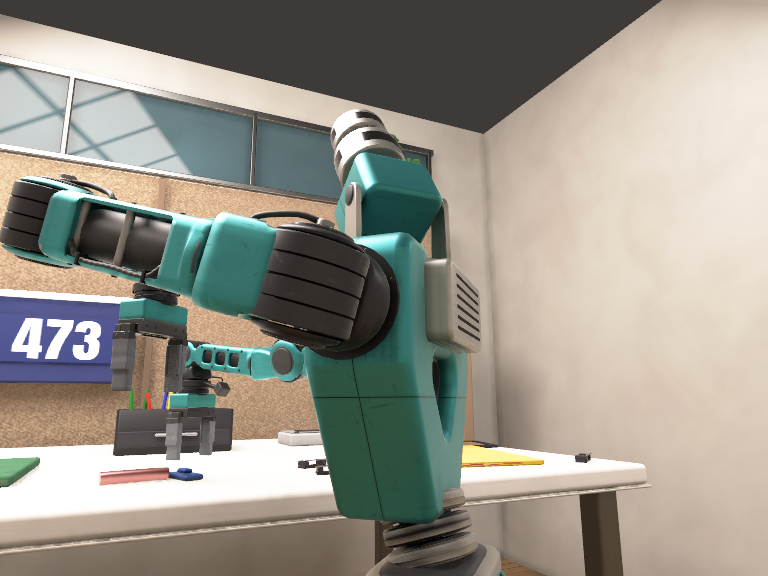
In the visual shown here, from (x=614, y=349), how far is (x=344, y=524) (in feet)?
5.29

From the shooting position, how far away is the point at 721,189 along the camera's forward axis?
83.93 inches

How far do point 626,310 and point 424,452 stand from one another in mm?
2247

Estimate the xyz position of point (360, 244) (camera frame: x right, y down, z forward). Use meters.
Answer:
(-0.023, -0.043, 0.534)

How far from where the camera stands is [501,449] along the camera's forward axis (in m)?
1.80

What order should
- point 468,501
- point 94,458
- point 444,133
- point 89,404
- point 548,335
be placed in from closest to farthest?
point 468,501
point 94,458
point 89,404
point 548,335
point 444,133

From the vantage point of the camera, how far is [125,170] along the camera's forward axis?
246.5cm

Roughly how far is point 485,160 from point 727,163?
66.97 inches

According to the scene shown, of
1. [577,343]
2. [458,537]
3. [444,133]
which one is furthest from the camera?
[444,133]

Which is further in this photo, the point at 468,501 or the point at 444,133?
the point at 444,133

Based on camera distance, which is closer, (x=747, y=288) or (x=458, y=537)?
(x=458, y=537)

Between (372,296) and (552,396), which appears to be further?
(552,396)

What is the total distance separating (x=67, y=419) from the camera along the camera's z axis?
2.19m

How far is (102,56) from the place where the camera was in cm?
268.8

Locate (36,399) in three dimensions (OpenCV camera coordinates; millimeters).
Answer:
(-1402, 450, 2156)

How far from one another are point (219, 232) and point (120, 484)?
0.88 meters

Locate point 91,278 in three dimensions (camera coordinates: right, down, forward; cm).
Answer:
(-127.2, -4.1, 232.4)

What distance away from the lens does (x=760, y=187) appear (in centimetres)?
199.7

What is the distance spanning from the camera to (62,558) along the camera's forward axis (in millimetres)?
2231

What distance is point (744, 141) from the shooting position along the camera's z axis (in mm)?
2065

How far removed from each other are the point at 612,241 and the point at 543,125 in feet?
3.00

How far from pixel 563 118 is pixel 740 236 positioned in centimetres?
125.1

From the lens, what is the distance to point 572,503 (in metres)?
2.69
